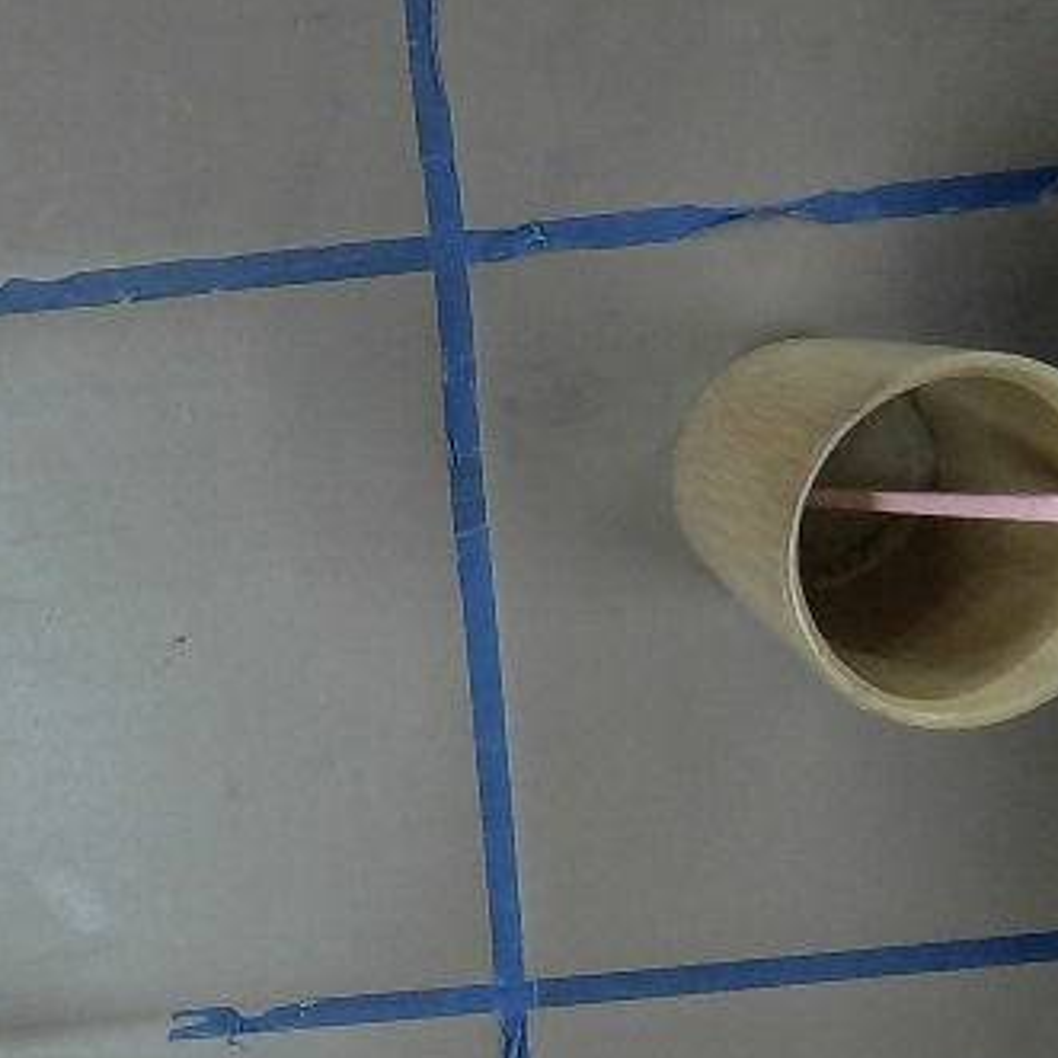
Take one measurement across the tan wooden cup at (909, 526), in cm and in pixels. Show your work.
Actual span ≈ 8.3 cm
Edges: (891, 717), (927, 345)
Span in the image = √((927 - 891)² + (717 - 345)²) = 374 px
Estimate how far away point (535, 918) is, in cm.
47.8
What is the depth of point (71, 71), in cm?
42.4
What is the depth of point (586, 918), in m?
0.478
